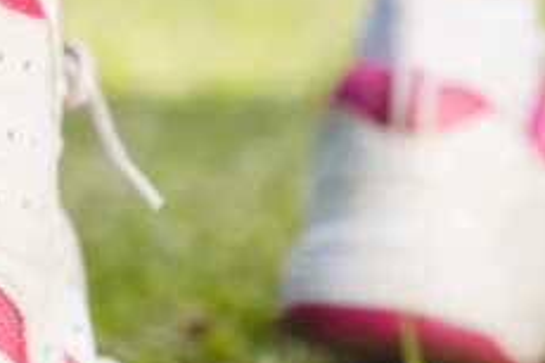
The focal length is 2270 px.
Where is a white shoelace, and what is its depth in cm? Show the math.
Position in the image: (103, 117)
Endpoints: (67, 41), (155, 209)
Size in the image = √((155 - 67)² + (209 - 41)²) = 190 px
True size ≈ 5.2 cm
Distance from the camera = focal length × true size / size in the image = 2270 × 5.2 / 190 = 62.1 cm
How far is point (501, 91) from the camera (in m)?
0.74
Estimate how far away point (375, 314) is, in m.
0.71
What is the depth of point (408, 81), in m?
0.73
